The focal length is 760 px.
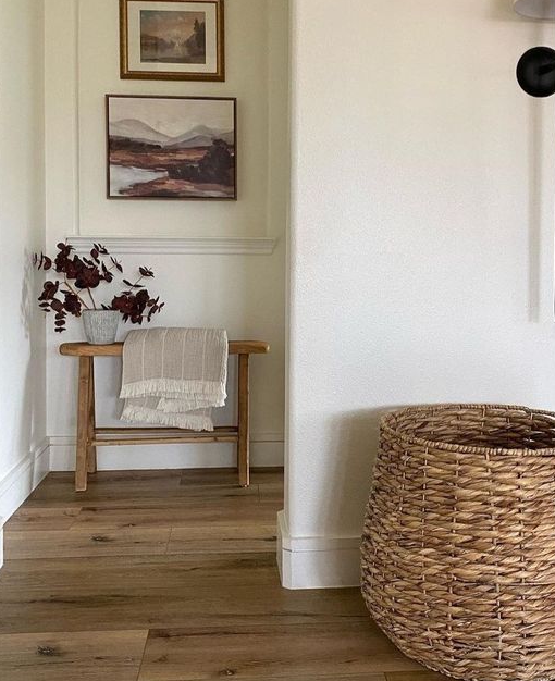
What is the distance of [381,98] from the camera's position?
178cm

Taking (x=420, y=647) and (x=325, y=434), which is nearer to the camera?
(x=420, y=647)

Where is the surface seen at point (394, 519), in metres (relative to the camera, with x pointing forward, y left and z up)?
(1.51, -0.23, -0.36)

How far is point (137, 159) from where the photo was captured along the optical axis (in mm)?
2918

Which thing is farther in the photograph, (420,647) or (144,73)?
(144,73)

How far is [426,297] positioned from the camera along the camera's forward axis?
5.99ft

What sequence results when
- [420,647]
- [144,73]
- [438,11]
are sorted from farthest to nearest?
1. [144,73]
2. [438,11]
3. [420,647]

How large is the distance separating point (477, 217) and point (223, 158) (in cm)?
138

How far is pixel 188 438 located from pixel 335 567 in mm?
1106

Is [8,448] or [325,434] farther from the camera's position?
[8,448]

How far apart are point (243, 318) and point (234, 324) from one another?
43 mm

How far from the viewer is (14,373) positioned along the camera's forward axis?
8.40 feet

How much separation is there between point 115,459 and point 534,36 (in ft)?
6.90

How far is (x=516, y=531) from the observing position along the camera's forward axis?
1.39 meters

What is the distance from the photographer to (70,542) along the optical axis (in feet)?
7.18

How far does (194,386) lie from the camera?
2690 mm

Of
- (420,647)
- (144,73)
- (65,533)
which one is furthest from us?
(144,73)

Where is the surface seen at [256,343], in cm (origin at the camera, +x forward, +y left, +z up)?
(281, 8, -1)

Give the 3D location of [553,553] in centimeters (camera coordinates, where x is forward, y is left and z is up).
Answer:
(140, -51, -40)

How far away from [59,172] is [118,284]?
0.48 metres

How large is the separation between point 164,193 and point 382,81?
52.9 inches

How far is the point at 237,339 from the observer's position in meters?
3.01

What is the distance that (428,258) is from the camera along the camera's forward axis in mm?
1817
